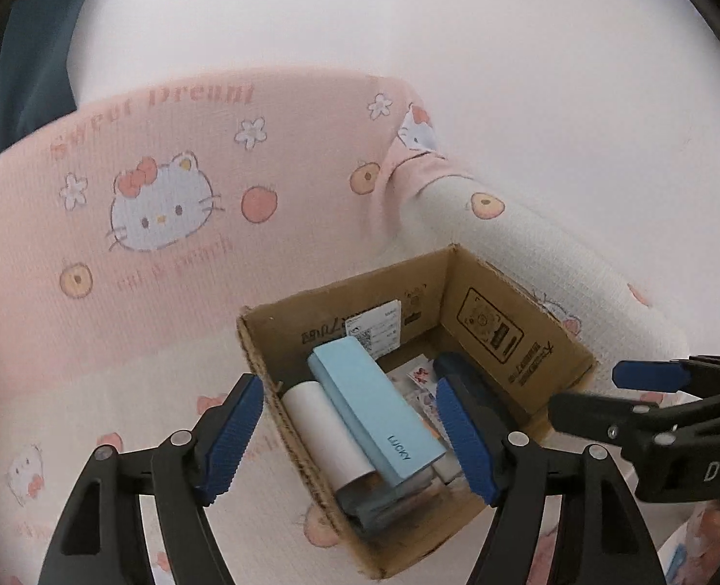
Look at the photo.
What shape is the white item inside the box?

The white item is shaped like a cylinder.

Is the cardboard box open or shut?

The cardboard box is open.

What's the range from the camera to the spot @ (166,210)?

It's about 38.9 cm away.

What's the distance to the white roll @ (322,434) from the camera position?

Roughly 22.8 cm.

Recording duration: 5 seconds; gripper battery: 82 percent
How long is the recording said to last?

5 seconds

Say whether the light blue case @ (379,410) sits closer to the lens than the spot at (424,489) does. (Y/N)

Y

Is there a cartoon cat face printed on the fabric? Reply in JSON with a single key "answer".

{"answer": "yes"}

